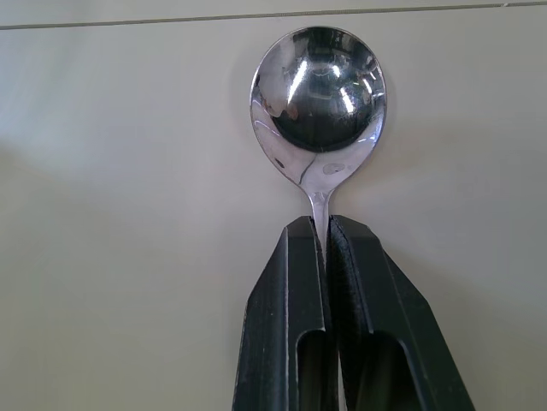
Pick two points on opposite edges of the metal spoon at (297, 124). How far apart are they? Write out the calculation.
True size ≈ 4.0 cm
Edges: (250, 102), (366, 157)
Size in pixels = √((366 − 250)² + (157 − 102)²) = 128 px
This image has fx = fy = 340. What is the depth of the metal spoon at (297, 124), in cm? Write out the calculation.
Distance = focal length × true size / size in pixels = 340 × 4.0 / 128 = 10.6 cm
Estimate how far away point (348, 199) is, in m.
0.103
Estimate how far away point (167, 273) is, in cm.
10.5
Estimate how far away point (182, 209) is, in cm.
11.2
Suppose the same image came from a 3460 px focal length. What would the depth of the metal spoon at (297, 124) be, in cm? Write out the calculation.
Distance = focal length × true size / size in pixels = 3460 × 4.0 / 128 = 108.1 cm
